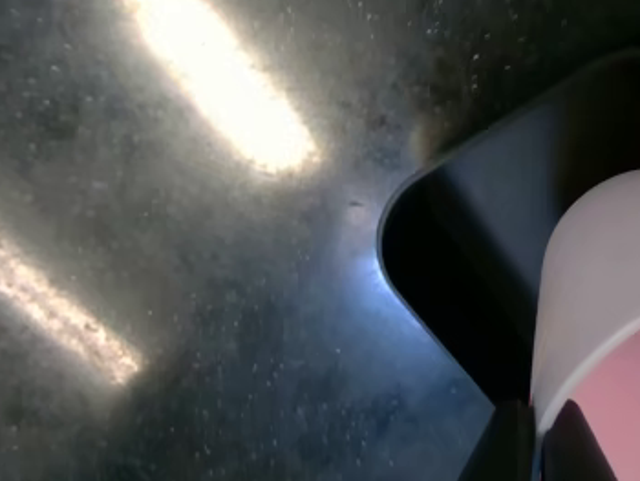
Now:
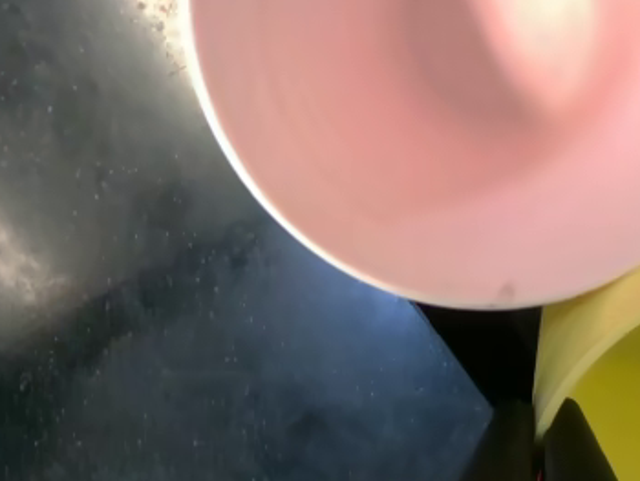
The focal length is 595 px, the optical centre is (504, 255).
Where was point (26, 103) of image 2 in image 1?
[214, 321]
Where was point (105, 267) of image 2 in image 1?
[272, 437]
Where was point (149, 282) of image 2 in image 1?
[307, 445]
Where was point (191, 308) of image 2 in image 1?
[341, 462]
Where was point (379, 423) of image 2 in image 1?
out of view
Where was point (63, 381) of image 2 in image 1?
out of view
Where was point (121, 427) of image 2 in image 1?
out of view
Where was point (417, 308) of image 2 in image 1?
hidden
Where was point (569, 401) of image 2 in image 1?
on the gripper
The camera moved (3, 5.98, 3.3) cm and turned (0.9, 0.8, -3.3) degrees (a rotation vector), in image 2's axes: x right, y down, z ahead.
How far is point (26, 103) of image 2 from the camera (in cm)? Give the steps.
Match in image 1: (214, 321)
Lens distortion: small
With the camera's turn undone = (214, 321) rotated by (-0.9, -0.8, 3.3) degrees = (200, 314)
Shift in y = 314 − 103 = 211 px
Pixels from centre = 314 − 255 = 59 px
Depth = (focal length × move down − pixels from centre × move ahead) / shift = (595 × 5.98 − 59 × 3.3) / 211 = (3558.1 − 194.7) / 211 = 3363.4 / 211 = 15.9 cm
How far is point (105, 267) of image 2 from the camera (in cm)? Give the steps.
Match in image 1: (272, 437)
Lens distortion: small
With the camera's turn undone = (272, 437) rotated by (-0.9, -0.8, 3.3) degrees = (251, 434)
Shift in y = 434 − 267 = 167 px
Pixels from centre = 434 − 255 = 179 px
Depth = (focal length × move down − pixels from centre × move ahead) / shift = (595 × 5.98 − 179 × 3.3) / 167 = (3558.1 − 590.7) / 167 = 2967.4 / 167 = 17.8 cm
